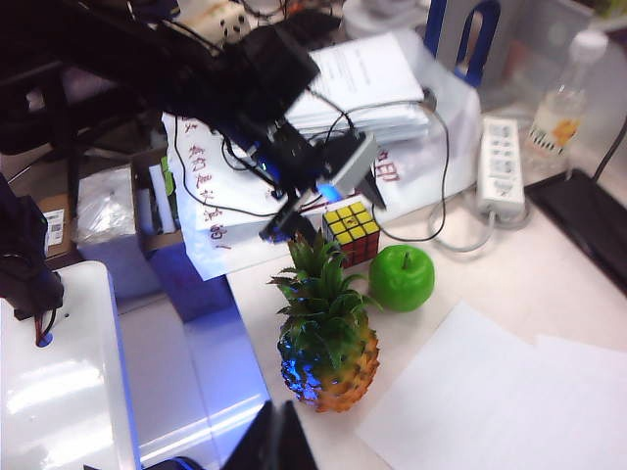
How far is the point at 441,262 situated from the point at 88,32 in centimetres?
47.5

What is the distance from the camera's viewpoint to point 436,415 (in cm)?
48.1

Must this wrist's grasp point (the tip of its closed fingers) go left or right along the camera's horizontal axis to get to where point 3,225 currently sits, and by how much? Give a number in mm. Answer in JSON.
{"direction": "left", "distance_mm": 323}

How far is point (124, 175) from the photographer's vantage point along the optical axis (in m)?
1.32

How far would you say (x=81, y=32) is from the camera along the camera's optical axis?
0.37 m

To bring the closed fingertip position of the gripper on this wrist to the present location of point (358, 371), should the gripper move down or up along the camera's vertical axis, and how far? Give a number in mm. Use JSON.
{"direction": "down", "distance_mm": 93}

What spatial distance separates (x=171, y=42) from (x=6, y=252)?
0.29m

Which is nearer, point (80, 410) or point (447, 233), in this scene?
point (80, 410)

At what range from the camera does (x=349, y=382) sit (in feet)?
1.38

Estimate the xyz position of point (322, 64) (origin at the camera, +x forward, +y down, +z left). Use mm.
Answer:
(773, -294, -6)

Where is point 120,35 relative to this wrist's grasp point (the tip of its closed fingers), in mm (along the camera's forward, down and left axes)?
(279, -203, 158)

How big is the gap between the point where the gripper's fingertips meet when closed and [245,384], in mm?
1245

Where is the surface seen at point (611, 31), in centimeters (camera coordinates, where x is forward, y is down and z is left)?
(85.1, -38.7, -56.0)

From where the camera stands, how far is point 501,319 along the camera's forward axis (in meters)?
0.55

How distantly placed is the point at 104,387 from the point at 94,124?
1.19 m

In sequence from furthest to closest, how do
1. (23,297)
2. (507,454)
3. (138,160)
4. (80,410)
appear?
(138,160), (23,297), (80,410), (507,454)

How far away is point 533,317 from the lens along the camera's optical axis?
1.803ft

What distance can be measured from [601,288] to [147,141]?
1615 millimetres

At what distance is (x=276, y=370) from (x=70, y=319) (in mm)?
279

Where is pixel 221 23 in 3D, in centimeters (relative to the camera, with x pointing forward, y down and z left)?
(86.5, -40.7, 18.8)

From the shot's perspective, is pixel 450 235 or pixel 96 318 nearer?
pixel 96 318

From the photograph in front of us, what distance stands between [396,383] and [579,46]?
1.568 ft

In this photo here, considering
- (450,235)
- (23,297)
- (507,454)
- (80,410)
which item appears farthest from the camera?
(450,235)

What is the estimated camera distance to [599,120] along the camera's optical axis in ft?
2.25

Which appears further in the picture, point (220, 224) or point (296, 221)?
point (220, 224)

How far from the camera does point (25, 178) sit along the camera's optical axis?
61.28 inches

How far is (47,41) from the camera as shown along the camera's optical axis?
36.4 centimetres
